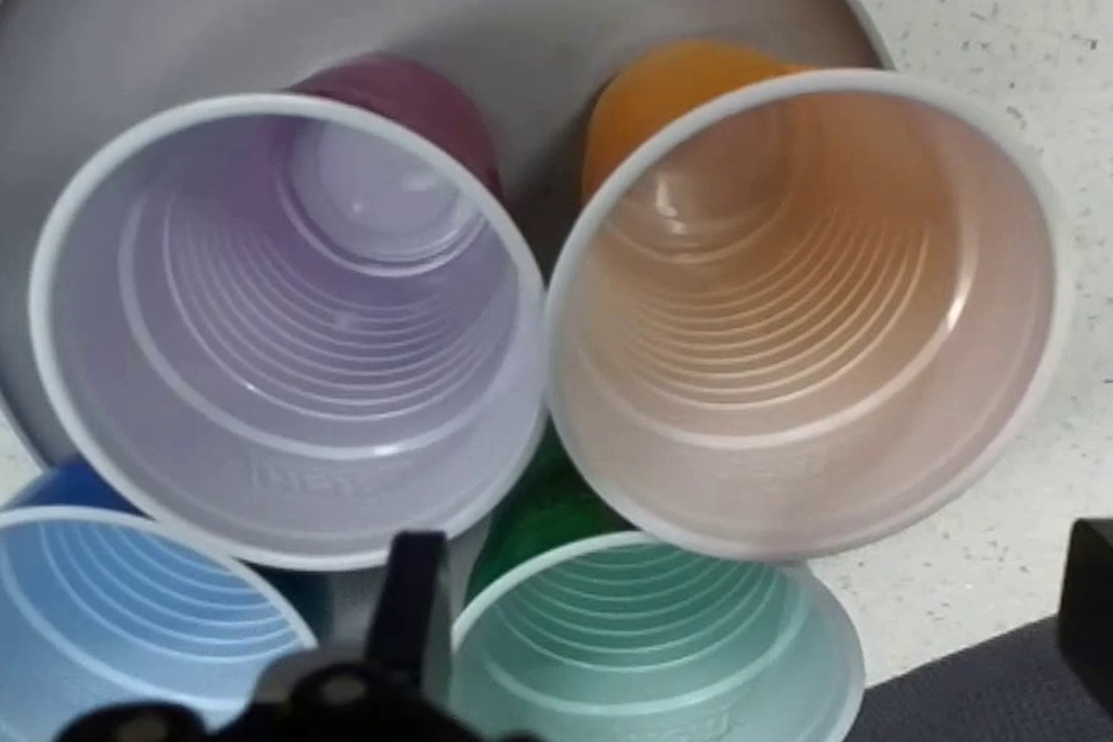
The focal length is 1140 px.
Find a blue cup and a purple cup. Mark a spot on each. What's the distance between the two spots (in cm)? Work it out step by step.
Blue cup: pixel (89, 613), depth ~ 29.4 cm
Purple cup: pixel (291, 292), depth ~ 28.9 cm
Offset in the image plane ~ 9.7 cm
Depth offset = 29.4 - 28.9 = 0.5 cm
Distance = sqrt(offset in the image plane**2 + depth offset**2) = sqrt(9.7**2 + 0.5**2) = 9.7 cm
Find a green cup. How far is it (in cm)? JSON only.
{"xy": [660, 655], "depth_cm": 29.7}
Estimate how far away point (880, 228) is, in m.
0.252
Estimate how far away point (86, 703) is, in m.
0.283
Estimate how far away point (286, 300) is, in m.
0.286
